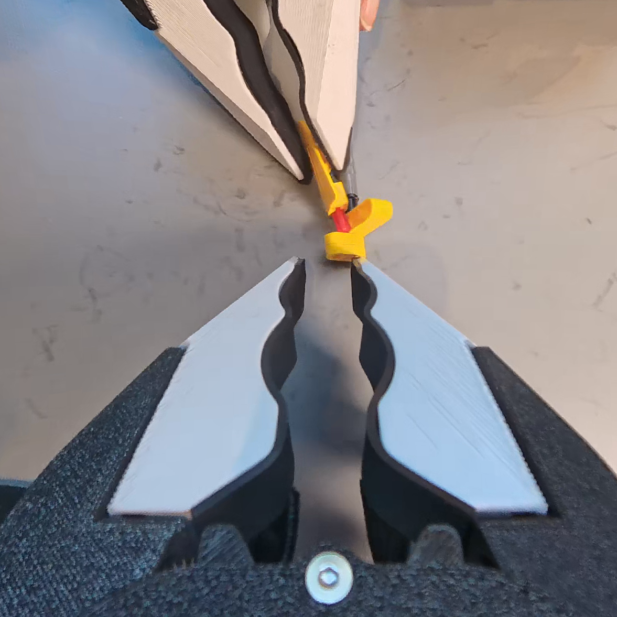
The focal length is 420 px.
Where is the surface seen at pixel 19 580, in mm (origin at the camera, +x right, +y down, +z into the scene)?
(-37, 35, 58)

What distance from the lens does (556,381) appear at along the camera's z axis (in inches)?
5.91

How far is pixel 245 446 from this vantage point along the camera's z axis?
0.073 metres

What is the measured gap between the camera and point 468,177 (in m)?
0.165

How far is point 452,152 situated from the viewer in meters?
0.166

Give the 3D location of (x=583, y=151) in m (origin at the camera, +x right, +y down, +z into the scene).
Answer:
(0.115, -0.065, 0.167)

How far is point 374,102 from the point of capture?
17.0 cm

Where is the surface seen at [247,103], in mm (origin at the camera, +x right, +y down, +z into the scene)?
(-19, -67, 137)

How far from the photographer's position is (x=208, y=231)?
0.159 meters

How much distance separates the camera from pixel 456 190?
0.163 m

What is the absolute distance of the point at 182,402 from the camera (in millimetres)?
83

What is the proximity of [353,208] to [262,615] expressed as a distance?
124 mm

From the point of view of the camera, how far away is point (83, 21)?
174 mm
